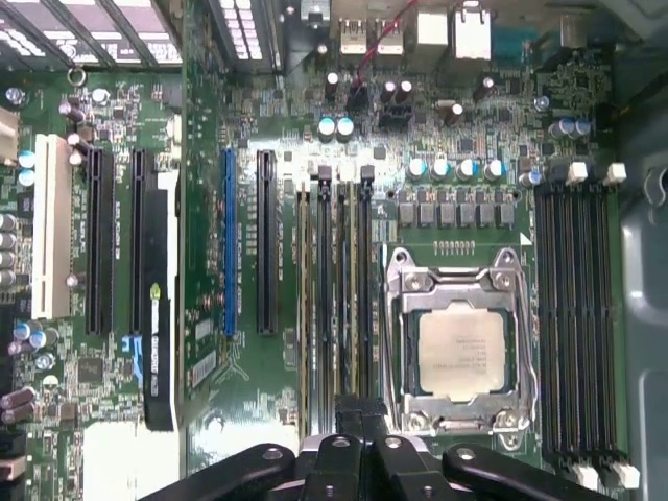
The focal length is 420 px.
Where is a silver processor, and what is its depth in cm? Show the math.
Position in the image: (459, 350)
Edge pixels: (461, 303), (461, 401)
Apparent size = 401 - 303 = 98 px
Physical size ≈ 4.8 cm
Distance = focal length · physical size / apparent size = 420 · 4.8 / 98 = 20.6 cm
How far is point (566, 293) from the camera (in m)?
0.212
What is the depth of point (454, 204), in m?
0.212
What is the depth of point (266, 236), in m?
0.206
